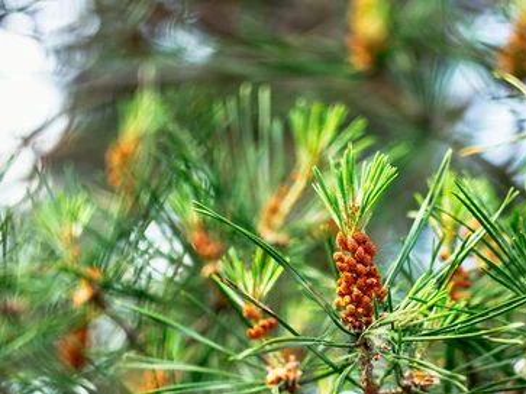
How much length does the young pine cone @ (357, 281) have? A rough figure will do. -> about 0.03 metres
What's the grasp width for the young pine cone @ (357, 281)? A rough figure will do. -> about 0.01 metres
